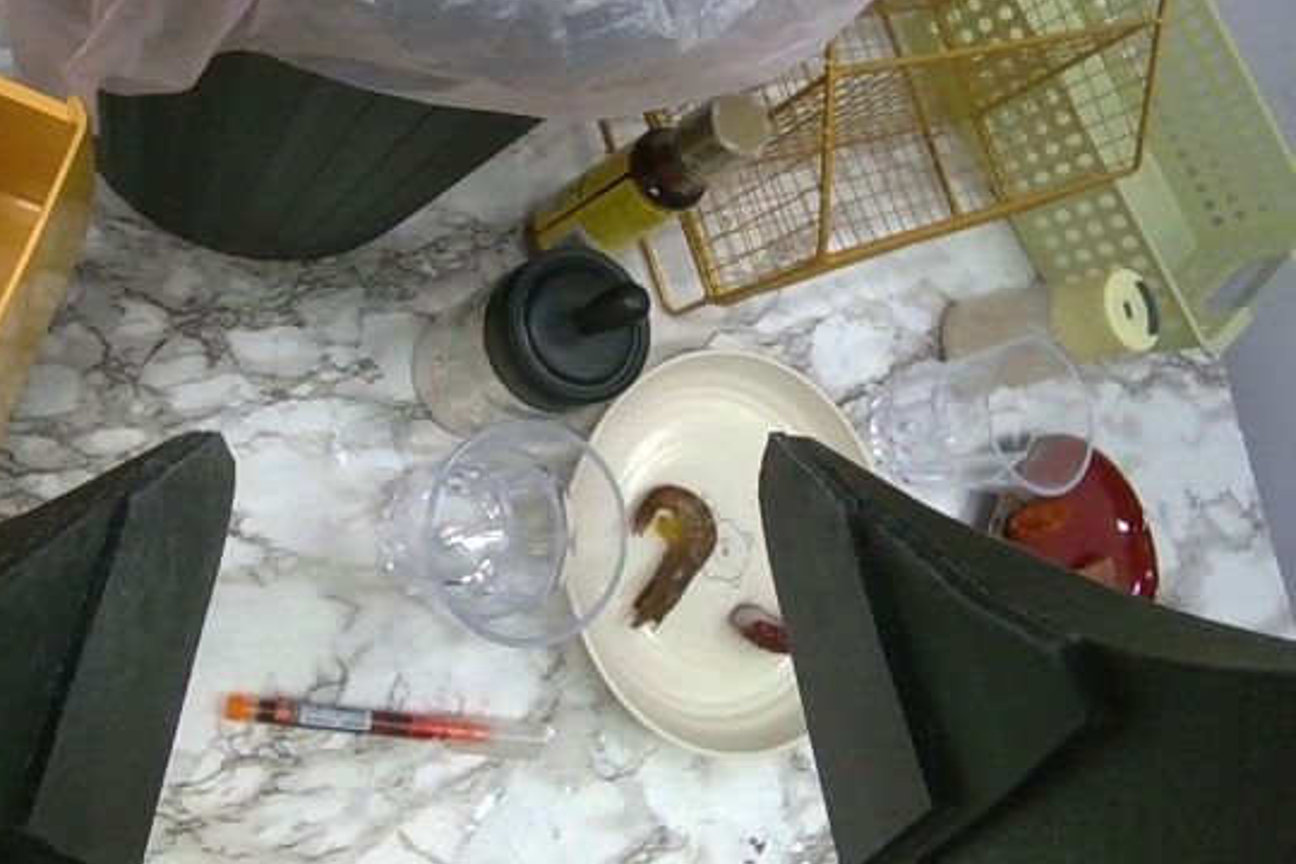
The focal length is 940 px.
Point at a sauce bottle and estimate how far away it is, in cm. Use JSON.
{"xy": [654, 181], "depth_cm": 38.7}
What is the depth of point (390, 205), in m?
0.35
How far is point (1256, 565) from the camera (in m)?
0.70
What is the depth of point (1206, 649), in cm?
6.4
